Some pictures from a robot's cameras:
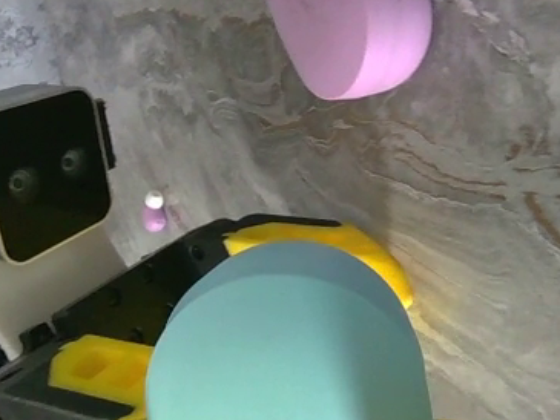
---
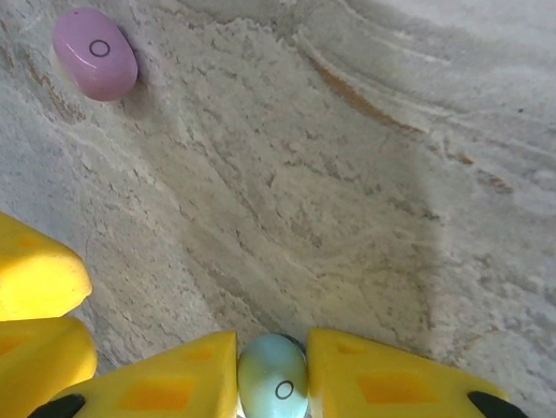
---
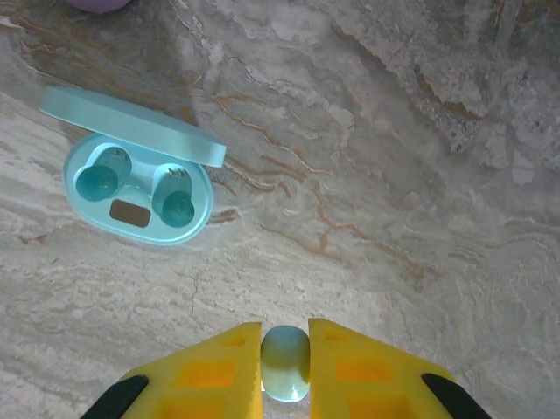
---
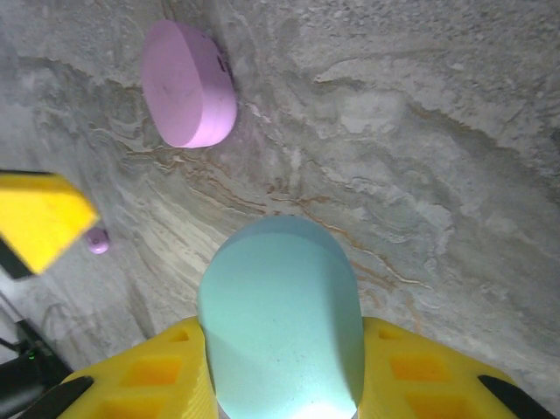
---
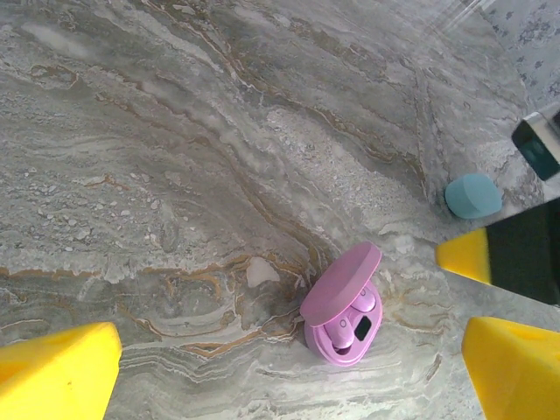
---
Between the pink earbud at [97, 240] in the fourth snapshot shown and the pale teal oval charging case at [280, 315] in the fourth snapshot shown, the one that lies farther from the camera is the pink earbud.
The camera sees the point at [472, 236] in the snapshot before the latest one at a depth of 10.9 centimeters.
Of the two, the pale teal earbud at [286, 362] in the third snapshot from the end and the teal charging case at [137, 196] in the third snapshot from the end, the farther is the teal charging case.
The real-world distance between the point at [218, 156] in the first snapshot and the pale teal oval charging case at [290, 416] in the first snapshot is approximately 23.9 centimeters.
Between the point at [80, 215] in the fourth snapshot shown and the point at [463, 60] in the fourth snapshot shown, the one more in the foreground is the point at [463, 60] in the fourth snapshot shown.
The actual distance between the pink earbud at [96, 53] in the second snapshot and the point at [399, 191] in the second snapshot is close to 6.9 centimeters.
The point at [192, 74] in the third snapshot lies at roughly 14.6 centimeters from the camera.
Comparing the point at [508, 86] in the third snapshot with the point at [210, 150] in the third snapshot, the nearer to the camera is the point at [210, 150] in the third snapshot.
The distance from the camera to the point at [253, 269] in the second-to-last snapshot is 7.8 centimeters.
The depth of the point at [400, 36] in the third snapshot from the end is 14.9 centimeters.
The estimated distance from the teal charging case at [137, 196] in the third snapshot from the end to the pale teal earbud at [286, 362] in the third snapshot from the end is 8.8 centimeters.
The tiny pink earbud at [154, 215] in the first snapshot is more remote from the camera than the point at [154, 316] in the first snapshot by 21.4 centimeters.
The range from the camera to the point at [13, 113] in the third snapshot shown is 14.4 centimeters.
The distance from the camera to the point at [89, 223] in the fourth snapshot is 17.5 centimeters.
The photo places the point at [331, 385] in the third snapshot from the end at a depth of 6.1 centimeters.
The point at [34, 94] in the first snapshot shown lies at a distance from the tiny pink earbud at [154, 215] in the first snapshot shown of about 24.7 centimeters.
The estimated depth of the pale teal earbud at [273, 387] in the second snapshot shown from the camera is 8.7 centimeters.
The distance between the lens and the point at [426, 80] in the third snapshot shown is 15.3 centimeters.
